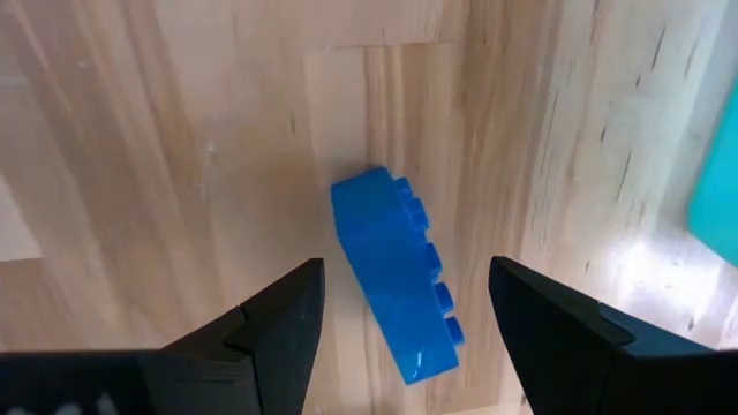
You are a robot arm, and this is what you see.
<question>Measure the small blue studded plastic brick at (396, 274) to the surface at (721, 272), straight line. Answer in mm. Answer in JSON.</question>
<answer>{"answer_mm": 178}</answer>
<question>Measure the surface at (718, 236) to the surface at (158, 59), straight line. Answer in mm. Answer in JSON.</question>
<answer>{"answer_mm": 201}</answer>
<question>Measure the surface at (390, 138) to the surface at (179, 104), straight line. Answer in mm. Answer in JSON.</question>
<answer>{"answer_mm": 63}</answer>
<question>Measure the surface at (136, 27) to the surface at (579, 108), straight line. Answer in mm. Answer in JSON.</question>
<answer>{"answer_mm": 138}</answer>
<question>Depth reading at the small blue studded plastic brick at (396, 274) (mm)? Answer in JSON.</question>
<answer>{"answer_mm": 103}</answer>
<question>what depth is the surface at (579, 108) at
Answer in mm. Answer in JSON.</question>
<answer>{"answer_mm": 128}</answer>
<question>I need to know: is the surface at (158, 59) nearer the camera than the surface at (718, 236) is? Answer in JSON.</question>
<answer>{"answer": true}</answer>
